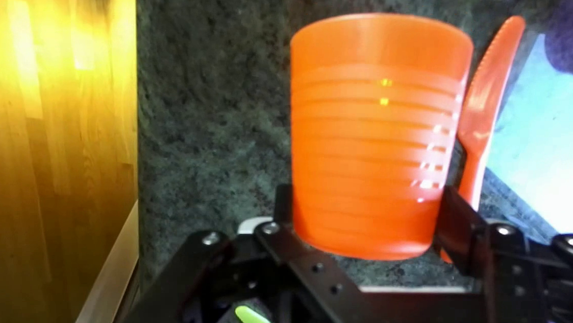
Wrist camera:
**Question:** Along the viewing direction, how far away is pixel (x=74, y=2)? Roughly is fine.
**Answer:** Looks like 102 centimeters.

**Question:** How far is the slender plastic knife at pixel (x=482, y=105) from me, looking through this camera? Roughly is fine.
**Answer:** Close to 22 centimeters.

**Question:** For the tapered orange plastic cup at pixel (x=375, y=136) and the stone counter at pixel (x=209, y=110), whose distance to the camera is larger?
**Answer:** The stone counter is further.

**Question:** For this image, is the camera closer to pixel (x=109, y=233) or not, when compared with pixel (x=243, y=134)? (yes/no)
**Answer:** no

